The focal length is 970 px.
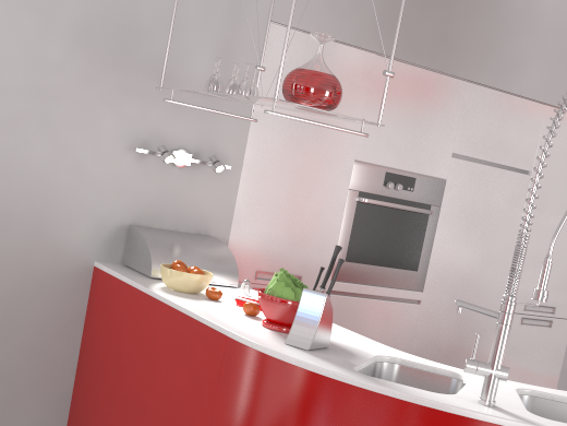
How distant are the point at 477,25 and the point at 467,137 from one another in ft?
1.84

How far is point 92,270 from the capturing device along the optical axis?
4087 millimetres

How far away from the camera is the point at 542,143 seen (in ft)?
17.5

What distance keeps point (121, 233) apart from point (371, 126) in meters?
1.35

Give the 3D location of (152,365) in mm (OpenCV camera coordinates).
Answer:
(-476, 552, 3501)

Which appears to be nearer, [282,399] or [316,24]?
[282,399]

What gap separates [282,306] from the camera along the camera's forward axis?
317 centimetres

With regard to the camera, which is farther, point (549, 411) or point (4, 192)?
point (4, 192)

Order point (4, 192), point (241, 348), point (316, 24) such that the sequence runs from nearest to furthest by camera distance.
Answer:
point (241, 348) → point (4, 192) → point (316, 24)

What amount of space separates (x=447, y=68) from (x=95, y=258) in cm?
203

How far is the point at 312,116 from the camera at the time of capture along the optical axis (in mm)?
3672

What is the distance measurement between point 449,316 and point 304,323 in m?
2.32

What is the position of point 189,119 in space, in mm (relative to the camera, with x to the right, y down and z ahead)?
(-403, -397, 4220)

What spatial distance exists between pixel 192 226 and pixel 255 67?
0.75 metres

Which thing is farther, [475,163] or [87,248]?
[475,163]

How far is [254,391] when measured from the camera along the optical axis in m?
2.92

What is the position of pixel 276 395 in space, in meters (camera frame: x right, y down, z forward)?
(-0.02, 0.54, 2.85)

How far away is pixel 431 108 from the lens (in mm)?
4893

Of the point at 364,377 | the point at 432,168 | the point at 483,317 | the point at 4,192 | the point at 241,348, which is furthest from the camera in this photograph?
the point at 483,317

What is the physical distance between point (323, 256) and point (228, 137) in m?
0.78

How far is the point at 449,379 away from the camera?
3091 mm

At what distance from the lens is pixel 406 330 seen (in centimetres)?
502

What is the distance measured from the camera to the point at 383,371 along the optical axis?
314 centimetres
